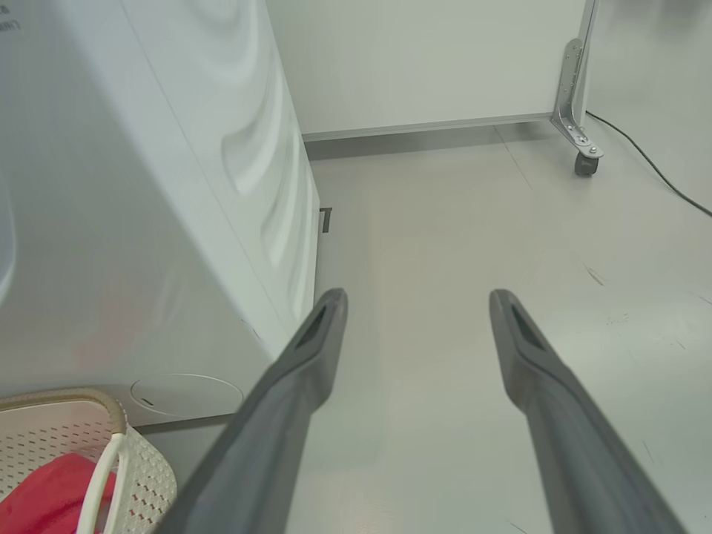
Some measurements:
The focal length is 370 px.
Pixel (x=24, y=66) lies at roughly 16.0 centimetres from the camera.
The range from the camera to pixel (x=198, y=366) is 32.6 centimetres.
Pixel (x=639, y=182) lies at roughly 62.3 centimetres from the camera.
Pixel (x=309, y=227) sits 55.4 centimetres from the camera.
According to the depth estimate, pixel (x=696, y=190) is 58.3 centimetres from the camera.
